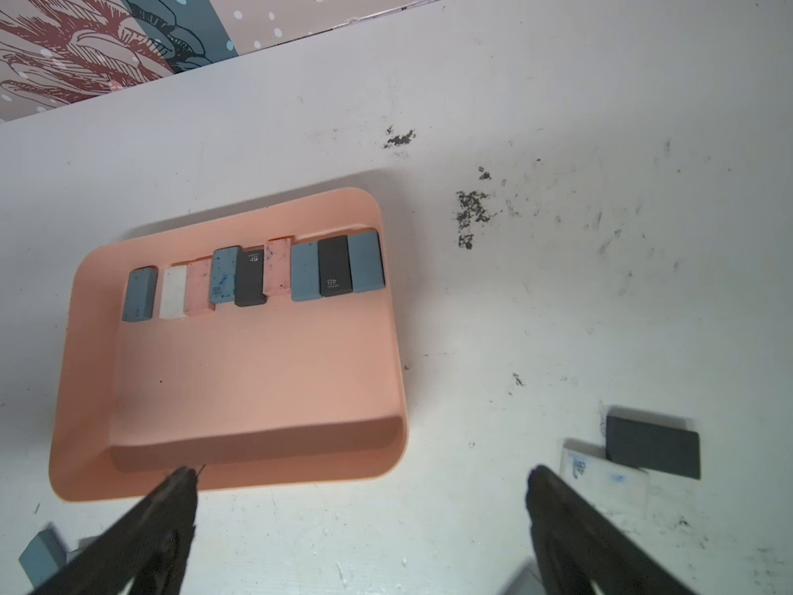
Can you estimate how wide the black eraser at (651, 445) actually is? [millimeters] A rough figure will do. 25 mm
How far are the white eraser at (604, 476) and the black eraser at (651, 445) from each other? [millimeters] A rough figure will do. 33 mm
